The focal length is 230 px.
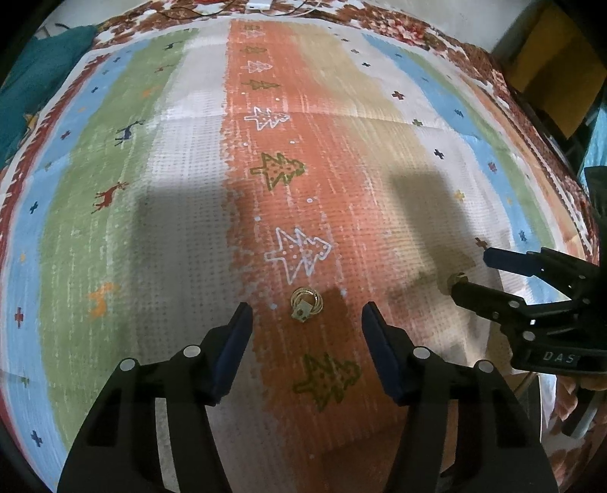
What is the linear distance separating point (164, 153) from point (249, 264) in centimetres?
12.4

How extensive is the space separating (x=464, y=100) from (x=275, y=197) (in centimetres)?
52.5

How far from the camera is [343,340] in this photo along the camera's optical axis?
5.34 inches

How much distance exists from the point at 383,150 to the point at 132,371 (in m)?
0.248

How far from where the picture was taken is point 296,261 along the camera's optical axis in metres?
0.147

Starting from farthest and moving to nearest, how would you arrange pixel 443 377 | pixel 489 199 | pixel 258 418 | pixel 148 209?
1. pixel 489 199
2. pixel 148 209
3. pixel 258 418
4. pixel 443 377

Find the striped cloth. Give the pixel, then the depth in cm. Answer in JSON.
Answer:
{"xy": [181, 158], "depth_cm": 15.8}

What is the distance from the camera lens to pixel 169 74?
0.659ft

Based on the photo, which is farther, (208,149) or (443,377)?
(208,149)

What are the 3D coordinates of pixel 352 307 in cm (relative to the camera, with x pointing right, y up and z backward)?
(2.9, -3.6, -14.5)

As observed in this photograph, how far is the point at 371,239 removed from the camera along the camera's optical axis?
16.5 centimetres

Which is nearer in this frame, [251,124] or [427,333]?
[427,333]

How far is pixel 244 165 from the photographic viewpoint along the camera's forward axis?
6.56 inches

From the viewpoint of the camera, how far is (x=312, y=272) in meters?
0.147

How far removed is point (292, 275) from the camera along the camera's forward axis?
0.143 meters

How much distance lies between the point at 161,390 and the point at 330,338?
0.100 meters

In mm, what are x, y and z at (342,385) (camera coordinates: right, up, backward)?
(21, -82, -125)

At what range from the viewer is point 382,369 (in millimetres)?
80
